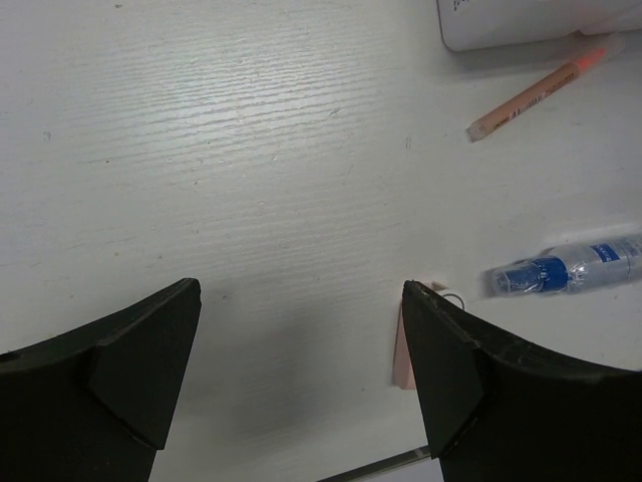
Between the spot at pixel (54,409) and the spot at pixel (181,440), which is at greater depth? Reply in plain English. Measured from the camera, the farther of the spot at pixel (54,409) and the spot at pixel (181,440) is the spot at pixel (181,440).
in the picture how much farther away the spot at pixel (520,309) is than the spot at pixel (214,279)
Reply in plain English. Taking the spot at pixel (214,279) as the reference, the spot at pixel (520,309) is farther away by 47 millimeters.
Quick one: depth of the spot at pixel (326,185)? Reply in plain English. The range from the camera to the spot at pixel (326,185) is 232 millimeters.
Checking: how far is the spot at pixel (230,29) from my camera right now? Reply in plain English. The depth of the spot at pixel (230,29) is 210 millimeters.
Camera-to-spot at pixel (178,455) range? Reply in plain English. Measured from the camera, the spot at pixel (178,455) is 232 millimeters away.
